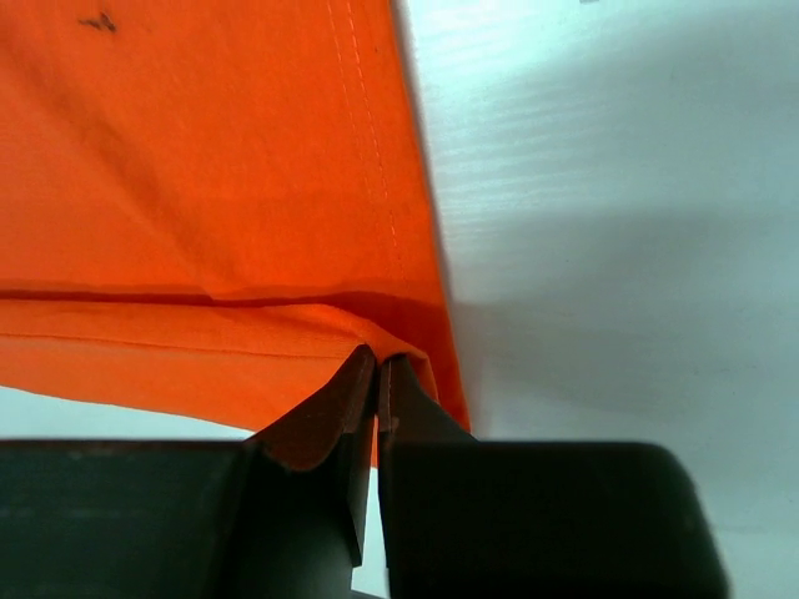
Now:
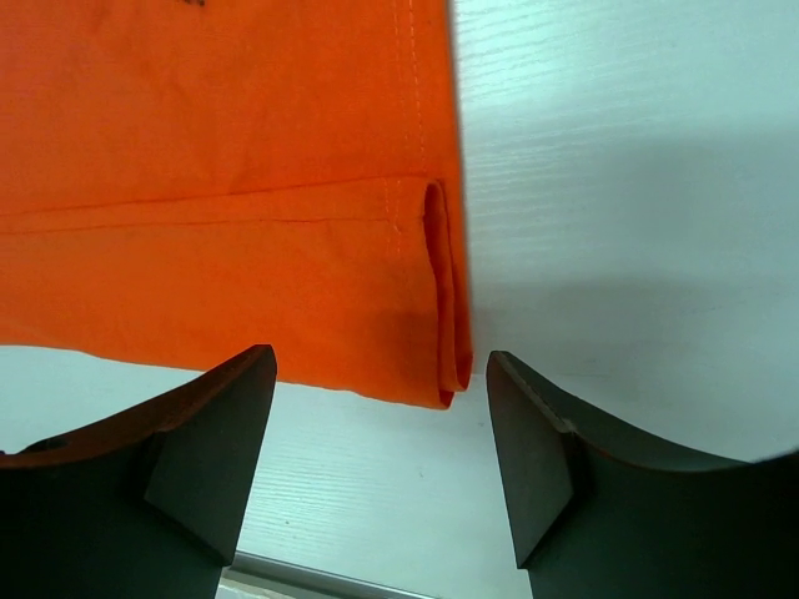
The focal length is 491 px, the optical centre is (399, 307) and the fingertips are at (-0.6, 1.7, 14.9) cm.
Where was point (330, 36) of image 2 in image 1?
[265, 65]
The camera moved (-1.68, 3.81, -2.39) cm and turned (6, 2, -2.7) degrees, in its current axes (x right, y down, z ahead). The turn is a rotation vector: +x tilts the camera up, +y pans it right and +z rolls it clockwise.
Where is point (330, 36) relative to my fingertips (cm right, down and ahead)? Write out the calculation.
Match in image 1: (265, 65)
Lens distortion: small
Without the rotation = (265, 65) rotated by (-6, -2, 2.7) degrees = (263, 118)
Parallax in y = 118 - 36 = 82 px
Pixels from centre = 118 - 307 = -189 px
Depth = (focal length * move down - pixels from centre * move ahead) / parallax = (491 * 3.81 - (-189) * (-2.39)) / 82 = (1870.71 - 451.71) / 82 = 1419 / 82 = 17.3 cm
Right of the camera = (x - centre x) * depth / focal length = (330 - 399) * 17.3 / 491 = -2.4 cm
Down from the camera = (y - centre y) * depth / focal length = (36 - 307) * 17.3 / 491 = -9.5 cm
Offset = (right, down, depth) - fingertips = (-2.4, -9.5, 17.3) - (-0.6, 1.7, 14.9) = (-1.8, -11.2, 2.4) cm
Is that point where the fingertips would close? no
